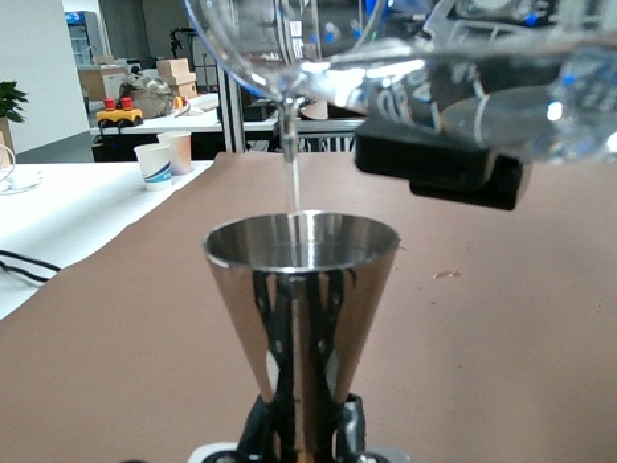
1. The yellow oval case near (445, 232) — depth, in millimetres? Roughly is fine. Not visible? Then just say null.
null
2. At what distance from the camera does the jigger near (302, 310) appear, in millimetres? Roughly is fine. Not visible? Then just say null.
107mm.
